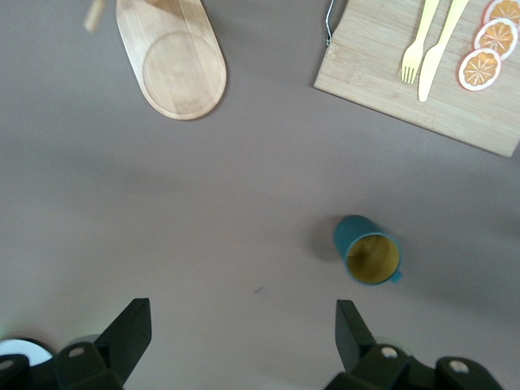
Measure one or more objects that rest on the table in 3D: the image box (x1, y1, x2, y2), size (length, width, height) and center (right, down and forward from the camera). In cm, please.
1. blue mug: [334, 215, 401, 285]; [9.1, 8.2, 9.1]; [16.7, 8.1, 49.6] cm

